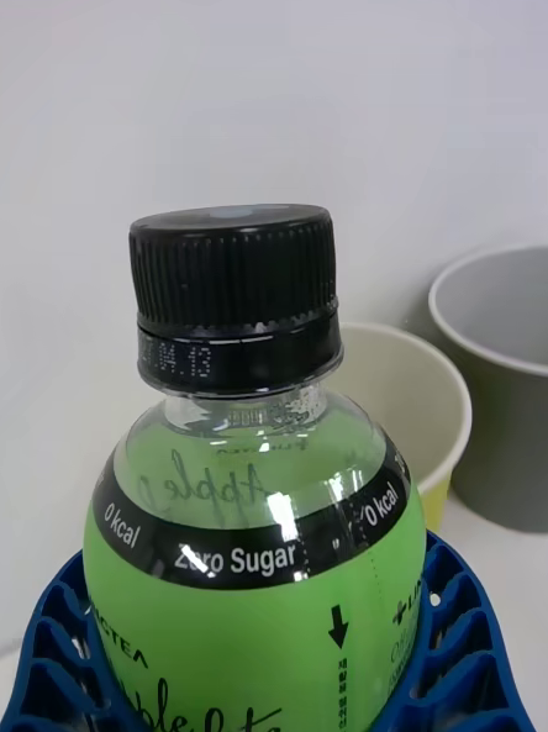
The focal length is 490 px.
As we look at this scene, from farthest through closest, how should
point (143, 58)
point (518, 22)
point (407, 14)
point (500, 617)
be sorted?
point (500, 617) > point (518, 22) > point (407, 14) > point (143, 58)

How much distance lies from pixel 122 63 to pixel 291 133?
0.409 feet

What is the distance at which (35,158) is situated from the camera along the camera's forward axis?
0.295 m

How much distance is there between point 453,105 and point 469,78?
0.92 inches

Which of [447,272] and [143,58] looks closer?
[143,58]

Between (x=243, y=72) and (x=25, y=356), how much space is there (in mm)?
250

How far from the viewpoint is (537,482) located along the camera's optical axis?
43.7 centimetres

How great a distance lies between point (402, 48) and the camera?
363mm

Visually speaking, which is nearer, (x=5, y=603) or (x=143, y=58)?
(x=143, y=58)

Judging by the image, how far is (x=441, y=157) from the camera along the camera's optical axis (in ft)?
1.381

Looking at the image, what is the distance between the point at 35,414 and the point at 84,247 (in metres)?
0.135

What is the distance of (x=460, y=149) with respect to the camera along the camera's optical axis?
42.6 cm

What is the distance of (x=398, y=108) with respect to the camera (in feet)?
1.257

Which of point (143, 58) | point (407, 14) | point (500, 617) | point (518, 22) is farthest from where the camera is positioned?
point (500, 617)

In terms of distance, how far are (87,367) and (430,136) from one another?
33.9 centimetres

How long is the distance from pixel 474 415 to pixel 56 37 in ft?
1.345

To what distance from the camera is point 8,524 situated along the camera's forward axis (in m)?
0.407

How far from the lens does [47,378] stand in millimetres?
358

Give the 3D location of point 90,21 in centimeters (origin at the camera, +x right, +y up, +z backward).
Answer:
(-10.7, 20.0, -27.7)

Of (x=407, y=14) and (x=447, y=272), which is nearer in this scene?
(x=407, y=14)

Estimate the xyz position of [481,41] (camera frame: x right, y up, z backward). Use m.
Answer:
(0.167, 0.261, -0.387)

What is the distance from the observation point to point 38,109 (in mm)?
285

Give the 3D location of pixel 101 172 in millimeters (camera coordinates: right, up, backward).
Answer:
(-113, 128, -316)
